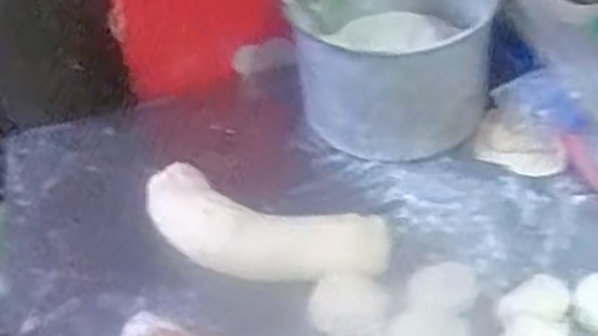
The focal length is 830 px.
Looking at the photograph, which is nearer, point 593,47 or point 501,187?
point 593,47

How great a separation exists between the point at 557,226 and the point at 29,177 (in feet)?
1.785

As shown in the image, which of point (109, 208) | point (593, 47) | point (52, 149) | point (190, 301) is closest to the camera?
point (593, 47)

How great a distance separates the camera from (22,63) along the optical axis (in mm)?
1487

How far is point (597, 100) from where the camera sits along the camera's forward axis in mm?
683

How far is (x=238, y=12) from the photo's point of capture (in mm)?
997

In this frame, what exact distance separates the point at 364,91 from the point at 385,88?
0.022 m

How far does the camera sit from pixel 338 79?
31.31 inches

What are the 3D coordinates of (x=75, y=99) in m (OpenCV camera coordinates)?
(-0.383, -0.118, 1.484)

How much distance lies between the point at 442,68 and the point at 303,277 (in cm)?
23.8

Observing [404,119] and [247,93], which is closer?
[404,119]

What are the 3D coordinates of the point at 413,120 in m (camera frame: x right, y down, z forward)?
(0.110, -0.046, 0.790)

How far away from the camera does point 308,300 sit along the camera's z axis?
72.8 cm

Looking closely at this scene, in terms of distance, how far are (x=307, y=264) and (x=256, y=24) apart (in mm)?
355

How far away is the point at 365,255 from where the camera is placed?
2.436ft

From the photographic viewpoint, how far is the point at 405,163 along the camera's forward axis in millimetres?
839

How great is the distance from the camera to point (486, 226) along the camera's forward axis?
76.7 centimetres

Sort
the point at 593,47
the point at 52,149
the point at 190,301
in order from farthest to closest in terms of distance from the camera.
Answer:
the point at 52,149, the point at 190,301, the point at 593,47

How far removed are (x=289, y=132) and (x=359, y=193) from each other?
4.75 inches

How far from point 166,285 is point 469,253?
0.275m

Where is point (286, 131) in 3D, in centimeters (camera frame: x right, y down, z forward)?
(-1.3, -4.1, 92.4)

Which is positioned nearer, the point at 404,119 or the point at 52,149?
the point at 404,119

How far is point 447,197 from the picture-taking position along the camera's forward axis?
80.9 centimetres
